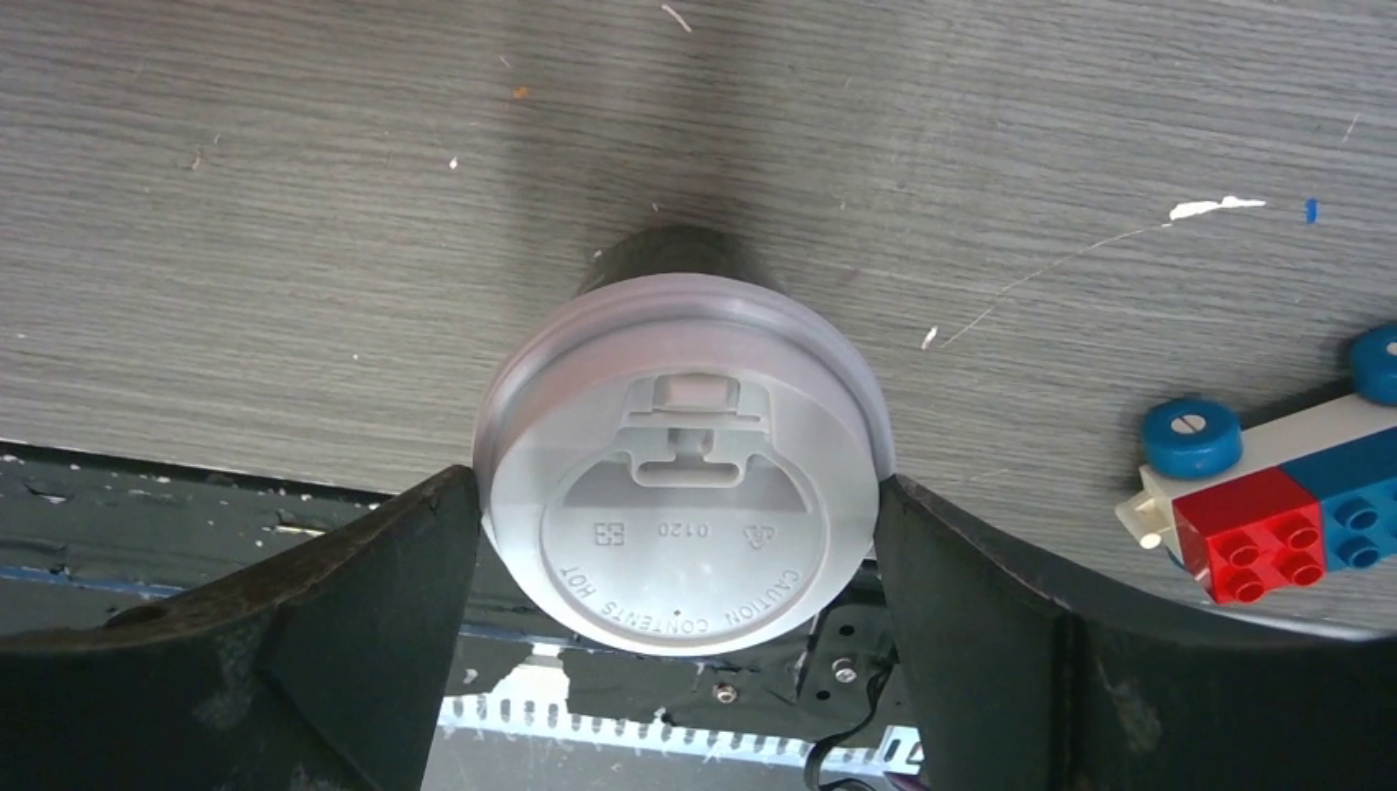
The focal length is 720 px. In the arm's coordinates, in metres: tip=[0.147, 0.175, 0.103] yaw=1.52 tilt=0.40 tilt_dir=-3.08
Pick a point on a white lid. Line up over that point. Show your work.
White lid: pixel (676, 470)
Where the gripper would land: (675, 490)
Gap right in the image ≈ 0.000 m
Gap up in the image ≈ 0.011 m
Image right, in the arm's axes = (cos(yaw), sin(yaw)) = (cos(1.52), sin(1.52)) = (0.051, 0.999)
Image up, in the arm's axes = (-sin(yaw), cos(yaw)) = (-0.999, 0.051)
Move = gap right × image right + gap up × image up = 0.000 × (0.051, 0.999) + 0.011 × (-0.999, 0.051) = (-0.011, 0.001) m
Goal = tip + move = (0.147, 0.175) + (-0.011, 0.001) = (0.136, 0.176) m
Length of the move = √((-0.011)² + 0.001²) = 0.011 m
Lined up to begin with (within 0.02 m)? 0.011 < 0.02, so yes
